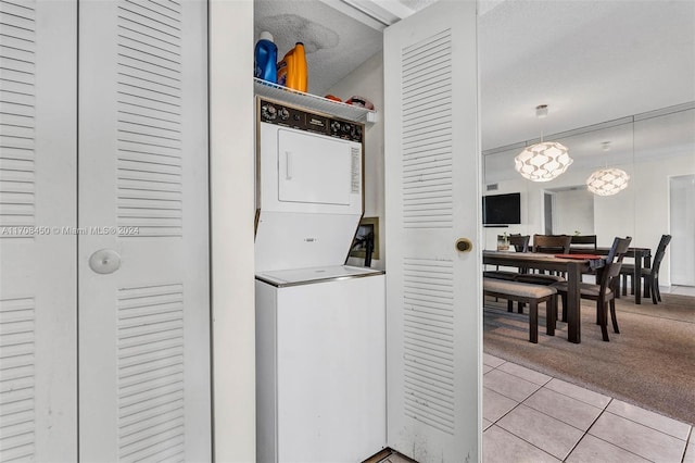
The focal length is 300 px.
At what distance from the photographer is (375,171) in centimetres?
187

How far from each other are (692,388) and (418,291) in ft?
7.90

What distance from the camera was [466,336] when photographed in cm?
136

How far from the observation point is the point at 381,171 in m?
1.83

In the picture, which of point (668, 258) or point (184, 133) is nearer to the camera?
point (184, 133)

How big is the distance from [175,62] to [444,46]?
1.17 m

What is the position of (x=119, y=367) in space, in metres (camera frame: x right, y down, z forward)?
(-0.73, 0.44, 0.95)

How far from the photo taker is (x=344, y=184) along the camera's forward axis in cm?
174

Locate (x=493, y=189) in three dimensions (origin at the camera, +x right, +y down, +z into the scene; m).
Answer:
(2.55, -0.73, 5.16)

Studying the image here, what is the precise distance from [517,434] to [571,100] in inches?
137

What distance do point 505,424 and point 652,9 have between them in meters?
2.89

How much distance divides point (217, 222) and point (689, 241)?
16.3 feet

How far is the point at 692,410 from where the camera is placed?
6.29 feet

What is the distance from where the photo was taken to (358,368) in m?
1.50

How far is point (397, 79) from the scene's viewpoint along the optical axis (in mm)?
1580

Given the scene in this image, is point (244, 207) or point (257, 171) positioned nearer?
point (244, 207)

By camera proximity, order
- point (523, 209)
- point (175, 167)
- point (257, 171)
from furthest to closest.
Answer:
point (523, 209) > point (257, 171) > point (175, 167)

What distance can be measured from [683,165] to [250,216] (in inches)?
192

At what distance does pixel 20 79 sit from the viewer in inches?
32.2

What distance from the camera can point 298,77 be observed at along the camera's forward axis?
1.69 m

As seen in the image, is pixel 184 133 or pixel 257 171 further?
pixel 257 171

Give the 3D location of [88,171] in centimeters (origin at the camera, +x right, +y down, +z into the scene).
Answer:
(-79, -18, 91)

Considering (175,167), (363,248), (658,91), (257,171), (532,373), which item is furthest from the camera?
(658,91)
